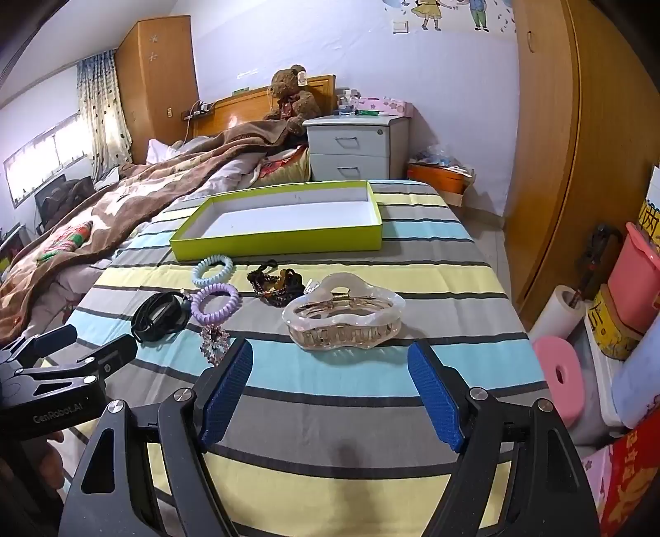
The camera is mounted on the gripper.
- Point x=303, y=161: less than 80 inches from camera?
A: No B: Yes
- B
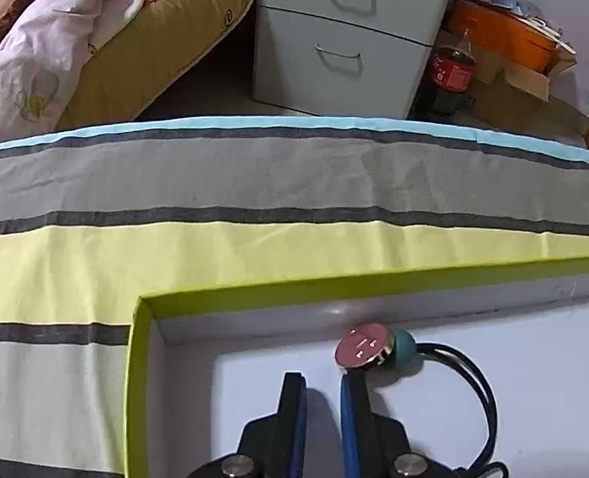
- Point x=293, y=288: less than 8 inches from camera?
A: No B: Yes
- B
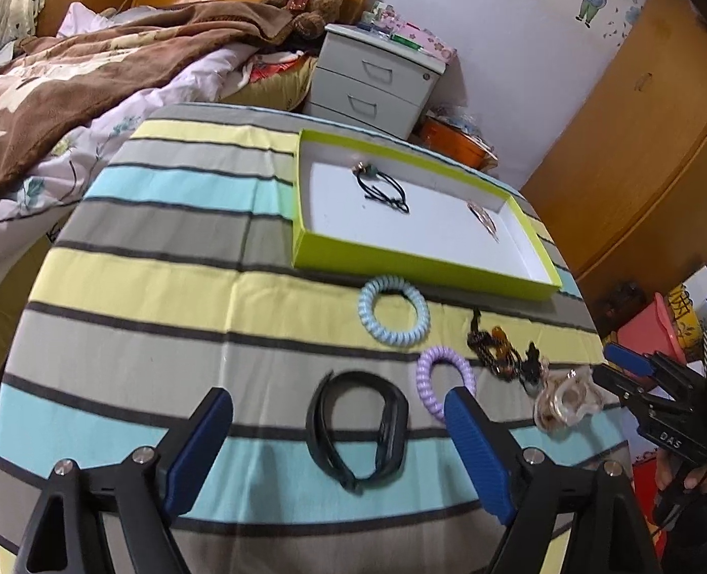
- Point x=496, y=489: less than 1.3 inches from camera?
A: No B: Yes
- A
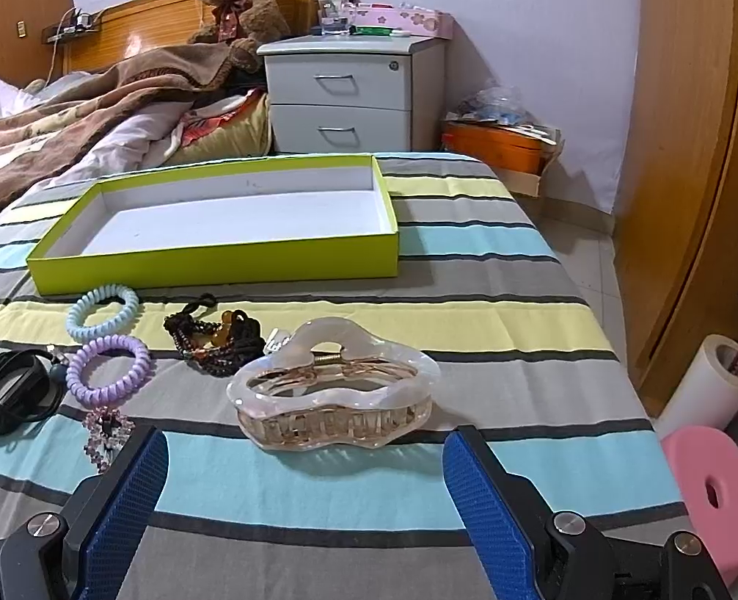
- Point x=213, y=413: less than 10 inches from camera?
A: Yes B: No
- A
